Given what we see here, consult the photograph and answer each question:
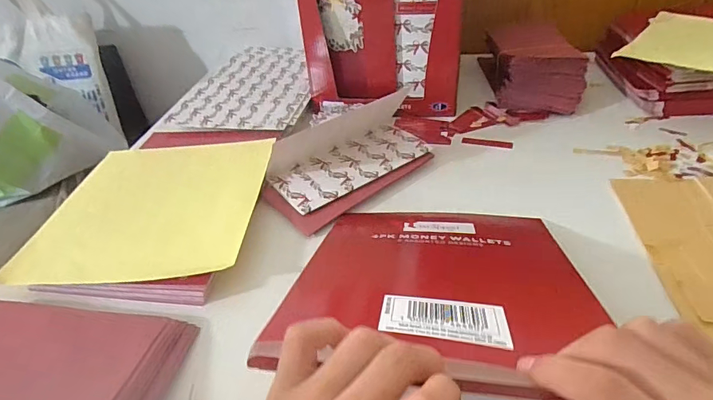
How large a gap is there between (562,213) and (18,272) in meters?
0.504

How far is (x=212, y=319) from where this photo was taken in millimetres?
361

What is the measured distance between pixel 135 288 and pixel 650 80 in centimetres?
62.5

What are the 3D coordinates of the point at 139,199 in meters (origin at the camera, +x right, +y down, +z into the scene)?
(-0.227, 0.000, 0.464)

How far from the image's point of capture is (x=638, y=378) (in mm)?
171

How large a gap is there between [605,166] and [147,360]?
476mm

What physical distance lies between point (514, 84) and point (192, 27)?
2.044ft

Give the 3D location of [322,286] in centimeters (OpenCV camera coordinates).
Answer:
(-2.3, 5.7, 29.5)

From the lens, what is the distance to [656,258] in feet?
1.214

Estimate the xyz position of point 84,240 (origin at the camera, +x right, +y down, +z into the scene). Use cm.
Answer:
(-26.1, 3.9, 42.8)

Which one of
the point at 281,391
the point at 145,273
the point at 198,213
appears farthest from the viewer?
the point at 198,213

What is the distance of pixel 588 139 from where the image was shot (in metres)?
0.530

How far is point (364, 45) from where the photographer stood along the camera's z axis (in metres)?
0.575

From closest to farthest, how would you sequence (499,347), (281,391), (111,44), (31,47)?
(281,391)
(499,347)
(31,47)
(111,44)

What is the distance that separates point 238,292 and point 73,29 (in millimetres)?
655

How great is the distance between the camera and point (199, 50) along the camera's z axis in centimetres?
88.3

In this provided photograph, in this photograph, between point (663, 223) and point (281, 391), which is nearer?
point (281, 391)

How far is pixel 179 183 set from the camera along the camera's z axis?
480 millimetres

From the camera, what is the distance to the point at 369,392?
178 mm

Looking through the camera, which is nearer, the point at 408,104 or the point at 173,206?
the point at 173,206

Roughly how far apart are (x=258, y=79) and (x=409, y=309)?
0.538 m

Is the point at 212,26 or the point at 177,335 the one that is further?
the point at 212,26

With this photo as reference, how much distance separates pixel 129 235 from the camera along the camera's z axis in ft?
1.405
